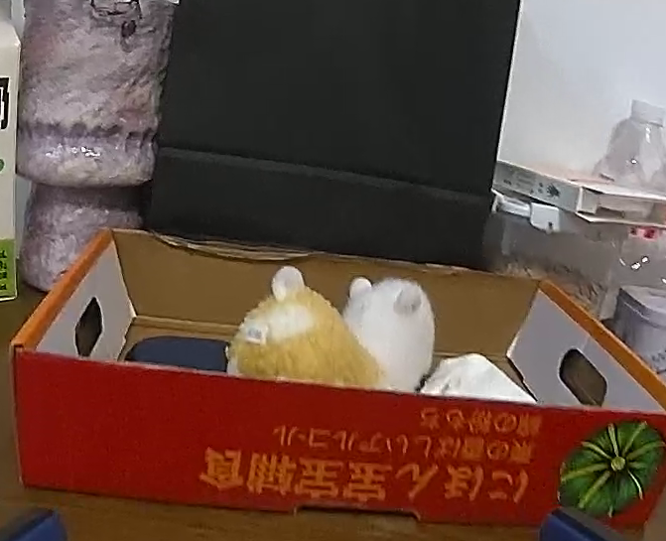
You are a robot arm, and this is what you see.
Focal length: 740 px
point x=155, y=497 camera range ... 32.4 centimetres.
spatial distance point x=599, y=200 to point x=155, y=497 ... 38.1 centimetres.
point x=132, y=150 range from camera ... 54.7 centimetres.
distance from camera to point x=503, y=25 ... 51.8 centimetres.
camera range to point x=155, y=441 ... 31.3 centimetres.
